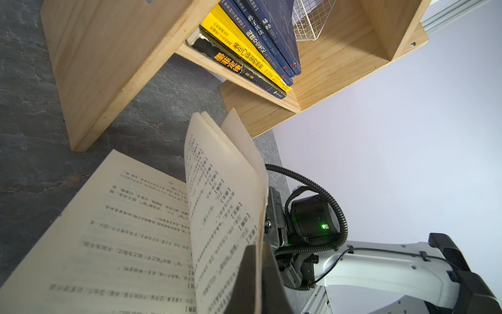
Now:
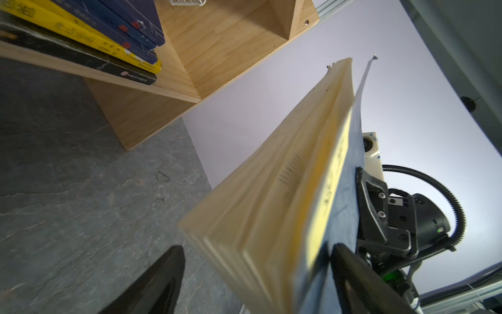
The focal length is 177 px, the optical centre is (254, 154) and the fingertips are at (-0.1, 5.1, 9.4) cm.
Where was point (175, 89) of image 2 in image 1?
[289, 101]
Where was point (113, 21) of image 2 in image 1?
[282, 64]
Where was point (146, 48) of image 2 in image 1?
[289, 77]
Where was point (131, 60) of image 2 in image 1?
[280, 84]
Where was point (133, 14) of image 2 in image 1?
[293, 59]
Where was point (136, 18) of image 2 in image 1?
[294, 62]
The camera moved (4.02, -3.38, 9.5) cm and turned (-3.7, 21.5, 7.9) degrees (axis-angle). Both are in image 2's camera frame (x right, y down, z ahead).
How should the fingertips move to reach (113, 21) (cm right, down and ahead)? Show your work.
Same point in image 1: (282, 64)
Lens distortion: small
Without the rotation = (282, 64) rotated by (3.7, -21.5, -7.9) degrees = (200, 48)
Shift in x = 200 - 113 = 87 px
Pixels from centre = 200 - 254 = -54 px
Depth = (focal length * move right - pixels from centre * move ahead) / shift = (177 * 4.02 - (-54) * 9.5) / 87 = (711.54 - (-513)) / 87 = 1224.54 / 87 = 14.1 cm
Right of the camera: about -11.3 cm
Down from the camera: about -10.0 cm
From the fingertips = (right, down, depth) - fingertips = (-11.3, -10.0, 14.1) - (-0.1, 5.1, 9.4) = (-11.2, -15.1, 4.7) cm
Between the fingers? no
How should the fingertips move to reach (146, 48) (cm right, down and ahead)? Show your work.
Same point in image 1: (289, 77)
Lens distortion: small
Without the rotation = (289, 77) rotated by (3.7, -21.5, -7.9) degrees = (210, 63)
Shift in x = 210 - 146 = 64 px
Pixels from centre = 210 - 254 = -44 px
Depth = (focal length * move right - pixels from centre * move ahead) / shift = (177 * 4.02 - (-44) * 9.5) / 64 = (711.54 - (-418)) / 64 = 1129.54 / 64 = 17.6 cm
Right of the camera: about -10.8 cm
Down from the camera: about -9.9 cm
From the fingertips = (right, down, depth) - fingertips = (-10.8, -9.9, 17.6) - (-0.1, 5.1, 9.4) = (-10.7, -15.0, 8.2) cm
Between the fingers? no
